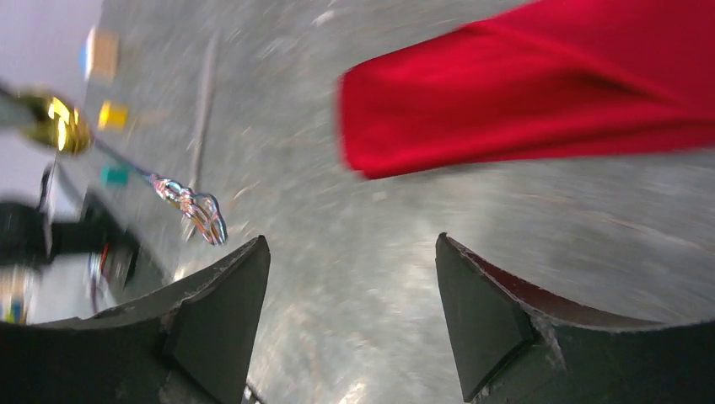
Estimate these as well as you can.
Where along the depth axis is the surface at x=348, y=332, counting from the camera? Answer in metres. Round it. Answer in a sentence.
The distance from the camera to the surface at x=348, y=332 is 0.28 metres.
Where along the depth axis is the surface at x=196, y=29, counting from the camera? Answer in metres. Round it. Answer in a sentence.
The distance from the camera to the surface at x=196, y=29 is 0.42 metres.
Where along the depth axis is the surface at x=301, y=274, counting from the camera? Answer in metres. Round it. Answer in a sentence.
The distance from the camera to the surface at x=301, y=274 is 0.31 metres.
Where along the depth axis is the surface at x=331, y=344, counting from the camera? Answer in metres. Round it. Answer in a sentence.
The distance from the camera to the surface at x=331, y=344 is 0.29 metres.
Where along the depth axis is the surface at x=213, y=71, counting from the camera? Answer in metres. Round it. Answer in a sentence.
The distance from the camera to the surface at x=213, y=71 is 0.40 metres.
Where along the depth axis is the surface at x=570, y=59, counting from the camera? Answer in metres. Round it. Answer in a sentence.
The distance from the camera to the surface at x=570, y=59 is 0.18 metres.
